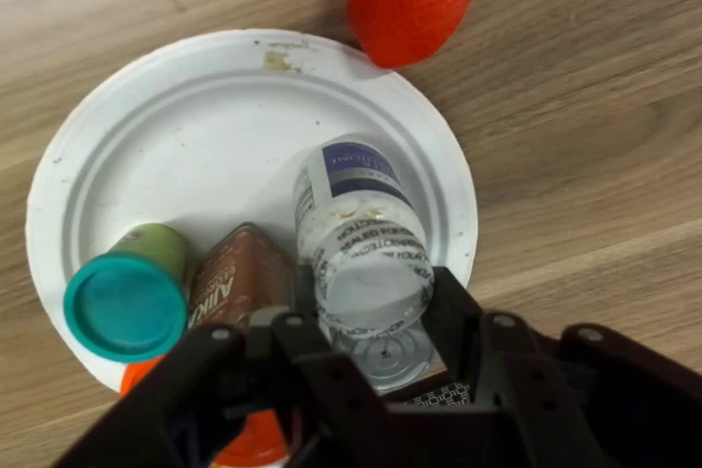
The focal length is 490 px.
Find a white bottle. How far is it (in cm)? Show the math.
Position in the image: (362, 234)
Opposite edges: (299, 260), (417, 217)
Size in pixels = √((417 − 299)² + (260 − 217)²) = 126 px
Actual size ≈ 4.4 cm
Depth = focal length × actual size ÷ size in pixels = 490 × 4.4 ÷ 126 = 17.1 cm
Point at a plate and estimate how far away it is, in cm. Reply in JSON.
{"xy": [199, 148], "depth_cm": 23.2}
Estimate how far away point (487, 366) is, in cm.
11.0
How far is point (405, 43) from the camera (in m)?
0.180
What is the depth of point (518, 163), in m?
0.248
